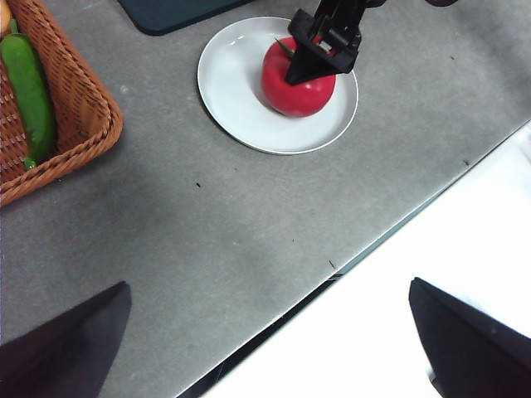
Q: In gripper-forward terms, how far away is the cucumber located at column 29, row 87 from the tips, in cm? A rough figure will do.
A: roughly 26 cm
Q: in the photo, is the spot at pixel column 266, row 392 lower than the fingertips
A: yes
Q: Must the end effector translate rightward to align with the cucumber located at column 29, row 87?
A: no
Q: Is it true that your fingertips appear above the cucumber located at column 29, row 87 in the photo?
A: no
